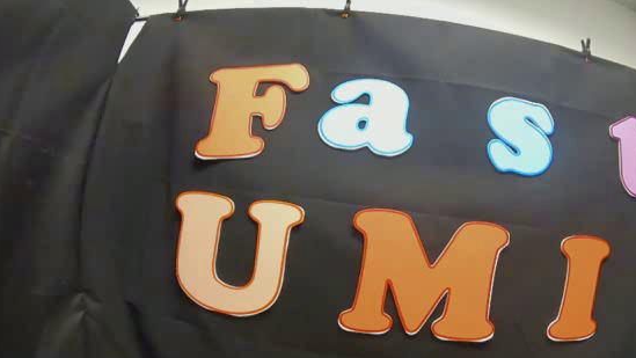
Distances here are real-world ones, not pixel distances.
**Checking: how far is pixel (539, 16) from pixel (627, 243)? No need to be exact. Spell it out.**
fifty-eight inches

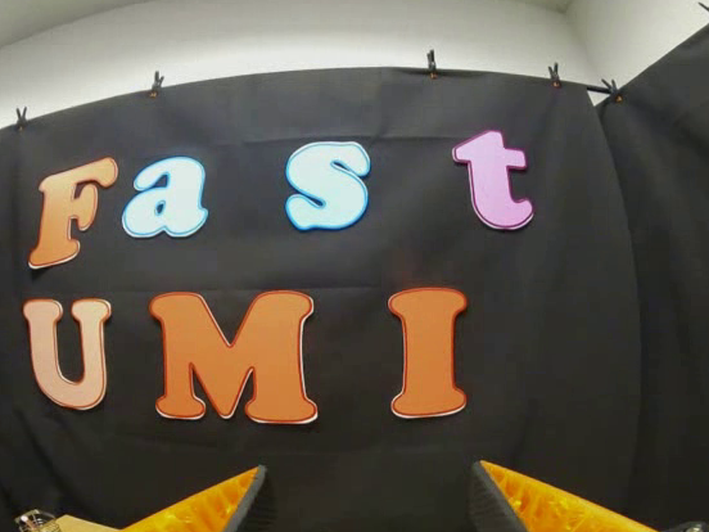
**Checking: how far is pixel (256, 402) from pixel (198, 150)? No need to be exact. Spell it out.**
twenty-five inches

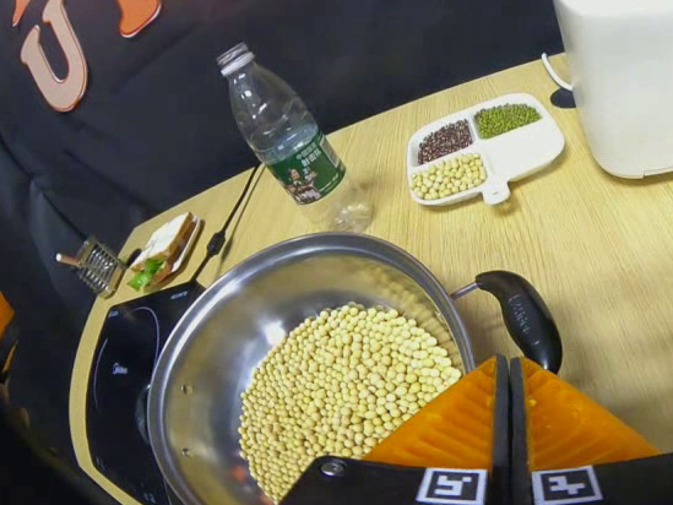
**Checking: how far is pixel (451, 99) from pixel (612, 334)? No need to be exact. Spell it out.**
sixteen inches

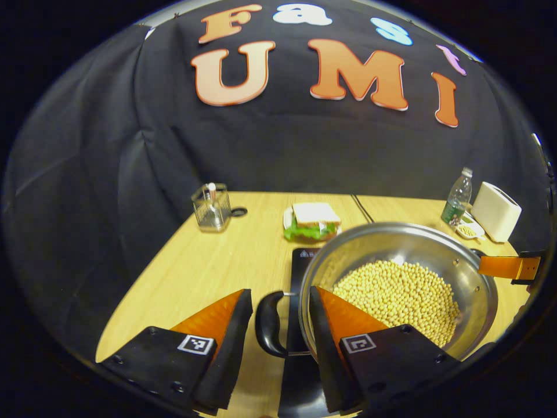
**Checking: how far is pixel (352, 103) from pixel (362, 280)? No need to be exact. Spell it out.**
twenty-two inches

